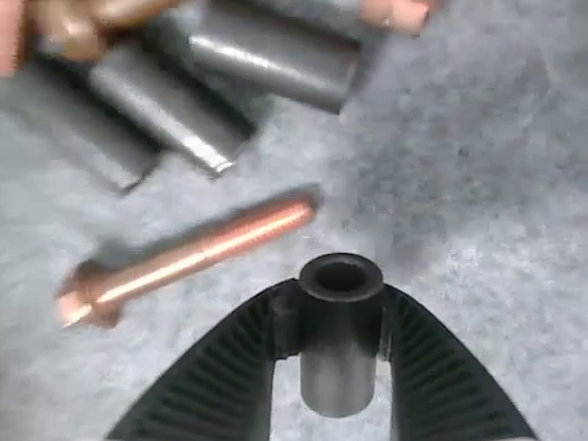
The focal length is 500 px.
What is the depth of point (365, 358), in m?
0.121
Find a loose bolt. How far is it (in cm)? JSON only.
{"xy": [184, 257], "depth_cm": 13.9}
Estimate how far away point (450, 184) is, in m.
0.139
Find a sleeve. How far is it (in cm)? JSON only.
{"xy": [338, 372], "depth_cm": 11.9}
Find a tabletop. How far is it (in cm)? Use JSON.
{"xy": [559, 169], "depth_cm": 13.6}
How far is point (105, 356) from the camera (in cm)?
16.5
